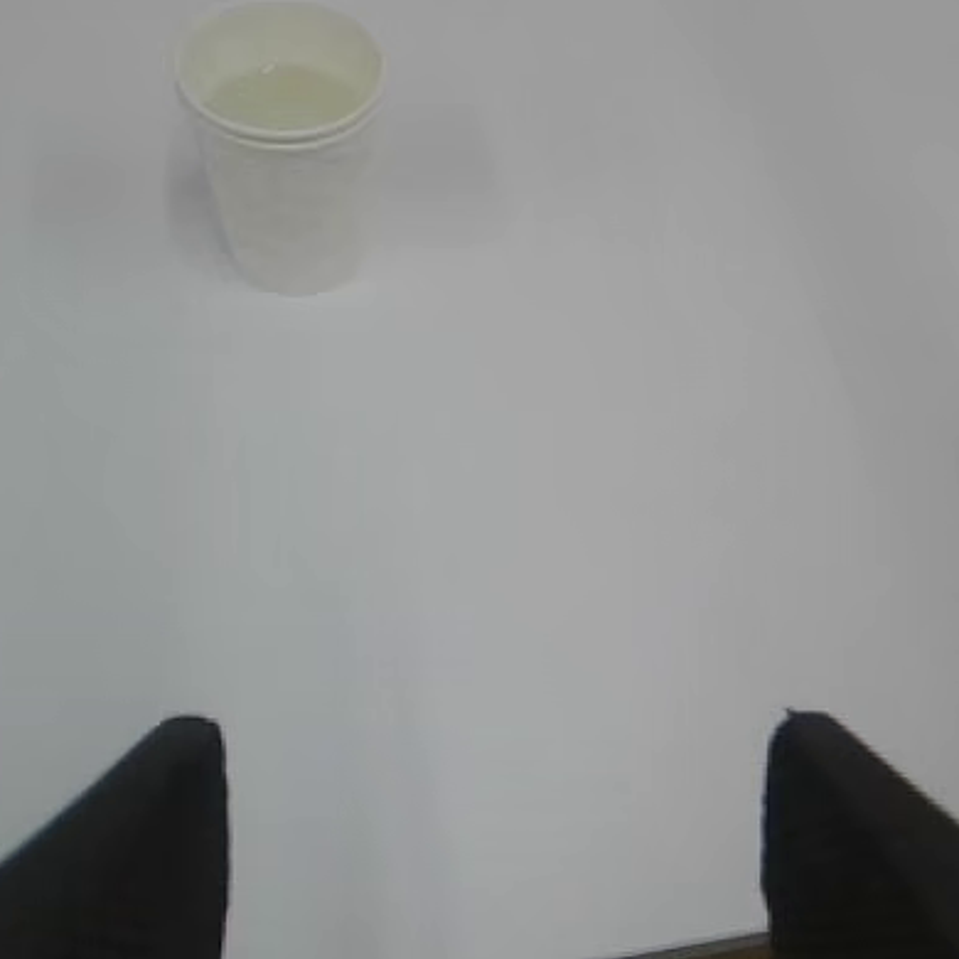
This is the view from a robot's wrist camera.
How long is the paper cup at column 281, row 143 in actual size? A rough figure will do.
approximately 0.10 metres

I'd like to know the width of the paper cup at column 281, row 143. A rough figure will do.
approximately 0.06 metres

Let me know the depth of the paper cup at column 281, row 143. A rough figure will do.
approximately 0.39 metres

